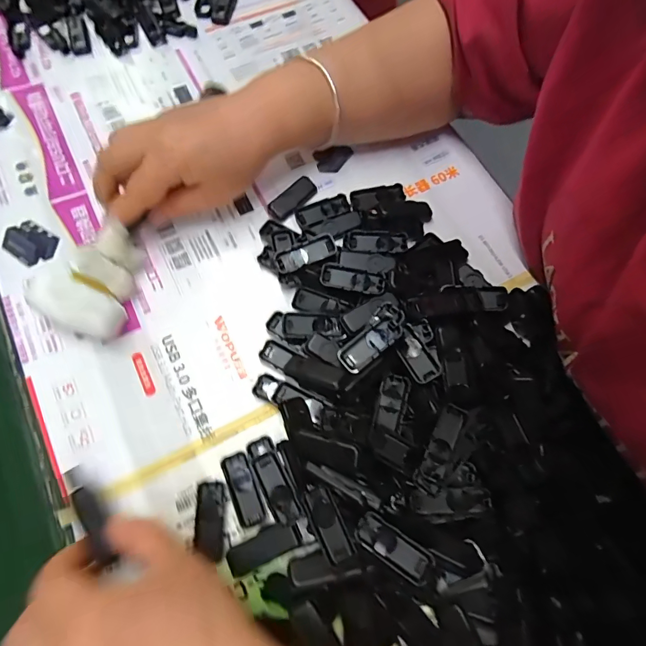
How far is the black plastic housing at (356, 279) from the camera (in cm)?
29.9
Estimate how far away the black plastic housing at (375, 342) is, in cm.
27.9
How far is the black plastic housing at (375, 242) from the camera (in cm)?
32.2
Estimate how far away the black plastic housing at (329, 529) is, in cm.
24.2
